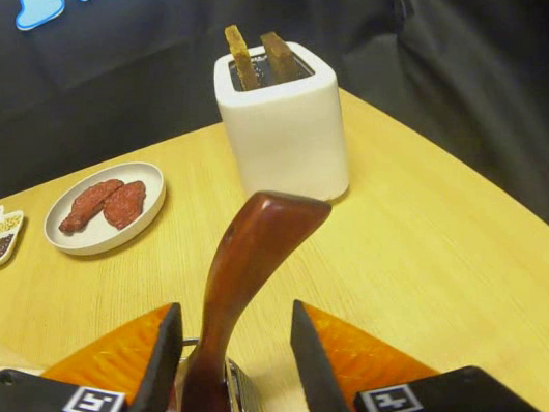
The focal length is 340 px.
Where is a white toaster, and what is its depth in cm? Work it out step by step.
Location: (284, 123)
Endpoints: (226, 133), (342, 116)
Apparent size = √((342 − 226)² + (133 − 116)²) = 117 px
Physical size ≈ 11.6 cm
Distance from the camera = focal length × physical size / apparent size = 340 × 11.6 / 117 = 33.7 cm
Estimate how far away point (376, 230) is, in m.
0.32
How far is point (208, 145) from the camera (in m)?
0.58
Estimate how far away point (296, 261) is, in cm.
31.6
